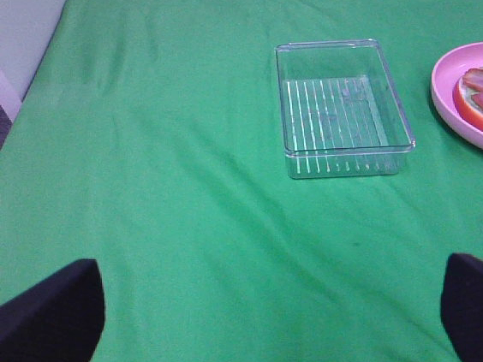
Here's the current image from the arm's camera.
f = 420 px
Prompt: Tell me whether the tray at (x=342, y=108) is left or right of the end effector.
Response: right

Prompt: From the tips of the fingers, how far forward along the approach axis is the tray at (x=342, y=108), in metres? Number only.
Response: 0.425

